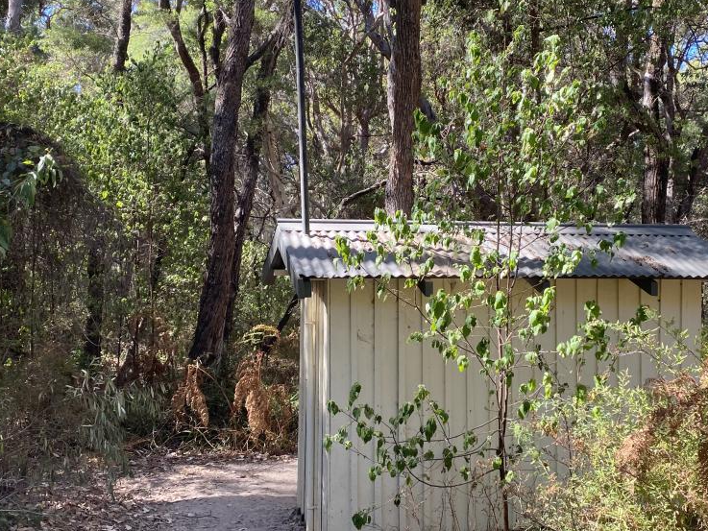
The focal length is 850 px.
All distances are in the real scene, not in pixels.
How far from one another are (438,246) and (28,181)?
111 inches

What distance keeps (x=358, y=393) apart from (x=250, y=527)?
2403 mm

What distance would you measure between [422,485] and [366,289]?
155 cm

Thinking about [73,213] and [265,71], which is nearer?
[73,213]

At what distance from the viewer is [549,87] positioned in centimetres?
571

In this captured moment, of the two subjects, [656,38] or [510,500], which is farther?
[656,38]

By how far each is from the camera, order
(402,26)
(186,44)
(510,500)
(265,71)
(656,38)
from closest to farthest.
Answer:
(510,500), (402,26), (656,38), (265,71), (186,44)

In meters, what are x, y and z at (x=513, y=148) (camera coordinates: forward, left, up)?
(5.76, -1.09, 0.80)

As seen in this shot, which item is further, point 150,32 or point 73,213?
point 150,32

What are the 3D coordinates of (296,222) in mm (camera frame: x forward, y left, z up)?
(7224, 483, 365)

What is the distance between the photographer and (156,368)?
1243cm

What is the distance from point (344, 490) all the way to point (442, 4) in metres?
8.60

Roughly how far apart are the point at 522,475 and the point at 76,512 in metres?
3.92

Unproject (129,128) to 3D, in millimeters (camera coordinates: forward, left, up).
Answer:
(13337, 3463, 2123)

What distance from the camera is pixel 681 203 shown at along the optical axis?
1755cm

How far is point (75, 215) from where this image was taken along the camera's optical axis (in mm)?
7780

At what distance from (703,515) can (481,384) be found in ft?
8.11

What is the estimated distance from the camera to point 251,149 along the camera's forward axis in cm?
1530

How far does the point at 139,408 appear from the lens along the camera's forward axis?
11566mm

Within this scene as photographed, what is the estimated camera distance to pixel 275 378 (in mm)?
12693

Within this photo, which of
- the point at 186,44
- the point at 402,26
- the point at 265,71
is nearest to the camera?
the point at 402,26

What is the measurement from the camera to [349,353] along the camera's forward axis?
250 inches

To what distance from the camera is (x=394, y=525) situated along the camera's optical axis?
6420 millimetres
